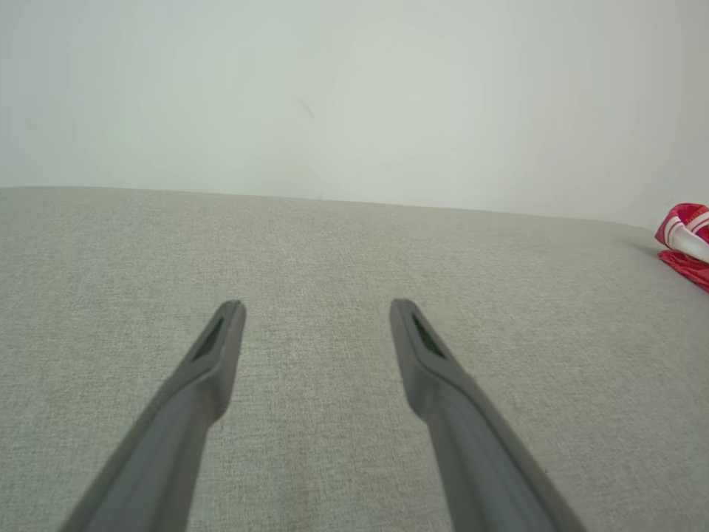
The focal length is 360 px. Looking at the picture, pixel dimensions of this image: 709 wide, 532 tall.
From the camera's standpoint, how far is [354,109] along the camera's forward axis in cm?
60.8

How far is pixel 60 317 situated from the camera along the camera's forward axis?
20.5 cm

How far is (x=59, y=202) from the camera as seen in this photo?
33.6cm

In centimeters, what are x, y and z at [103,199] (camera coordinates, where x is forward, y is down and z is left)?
(35.6, -7.1, 27.0)

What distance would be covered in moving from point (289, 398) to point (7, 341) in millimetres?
167

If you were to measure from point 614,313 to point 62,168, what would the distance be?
75.5 centimetres

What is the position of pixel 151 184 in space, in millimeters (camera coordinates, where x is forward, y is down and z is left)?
(583, -141, 350)

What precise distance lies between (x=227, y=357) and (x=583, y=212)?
0.95 m

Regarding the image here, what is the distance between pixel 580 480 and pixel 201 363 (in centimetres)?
21.8

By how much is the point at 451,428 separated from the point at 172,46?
24.14 inches

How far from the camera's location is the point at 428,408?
80 mm

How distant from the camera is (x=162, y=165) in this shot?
1.874 feet

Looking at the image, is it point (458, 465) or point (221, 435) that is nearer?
point (458, 465)

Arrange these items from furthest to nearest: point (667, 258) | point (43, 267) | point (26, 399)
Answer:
1. point (667, 258)
2. point (43, 267)
3. point (26, 399)

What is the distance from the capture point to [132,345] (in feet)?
0.66

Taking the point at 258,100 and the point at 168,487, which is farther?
the point at 258,100

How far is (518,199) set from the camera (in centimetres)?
80.1

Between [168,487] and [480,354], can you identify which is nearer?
[168,487]

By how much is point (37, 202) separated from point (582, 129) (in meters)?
0.90

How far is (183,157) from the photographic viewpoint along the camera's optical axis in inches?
22.57

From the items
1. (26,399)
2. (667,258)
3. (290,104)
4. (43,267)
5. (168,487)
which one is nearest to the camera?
(168,487)

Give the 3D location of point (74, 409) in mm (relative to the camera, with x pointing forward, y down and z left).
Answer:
(164, 72, 139)

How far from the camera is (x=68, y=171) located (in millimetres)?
536
